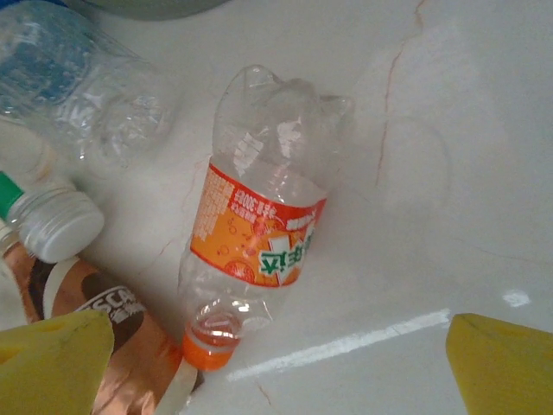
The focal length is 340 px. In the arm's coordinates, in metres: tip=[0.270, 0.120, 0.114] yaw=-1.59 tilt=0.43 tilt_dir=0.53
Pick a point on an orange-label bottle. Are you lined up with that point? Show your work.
Orange-label bottle: pixel (259, 233)
Spot straight below the gripper: (319, 251)
Gap right in the picture ~ -0.019 m
Gap up in the picture ~ 0.019 m
Picture right, in the arm's axes = (cos(yaw), sin(yaw)) = (cos(-1.59), sin(-1.59)) = (-0.019, -1.000)
Picture up, in the arm's axes = (-sin(yaw), cos(yaw)) = (1.000, -0.019)
Move = gap right * picture right + gap up * picture up = -0.019 * (-0.019, -1.000) + 0.019 * (1.000, -0.019) = (0.019, 0.019) m
Goal = tip + move = (0.270, 0.120) + (0.019, 0.019) = (0.289, 0.139) m
Distance to move = sqrt(0.019**2 + 0.019**2) = 0.027 m
Lined up (within 0.02 m)? 0.027 >= 0.02, so no
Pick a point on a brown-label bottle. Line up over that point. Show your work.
Brown-label bottle: pixel (143, 357)
Spot straight below the gripper: (319, 251)
Gap right in the picture ~ -0.085 m
Gap up in the picture ~ -0.051 m
Picture right, in the arm's axes = (cos(yaw), sin(yaw)) = (cos(-1.59), sin(-1.59)) = (-0.019, -1.000)
Picture up, in the arm's axes = (-sin(yaw), cos(yaw)) = (1.000, -0.019)
Move = gap right * picture right + gap up * picture up = -0.085 * (-0.019, -1.000) + (-0.051) * (1.000, -0.019) = (-0.049, 0.086) m
Goal = tip + move = (0.270, 0.120) + (-0.049, 0.086) = (0.221, 0.206) m
Distance to move = sqrt((-0.049)**2 + 0.086**2) = 0.099 m
Lined up before moving (within 0.02 m)? 0.099 >= 0.02, so no
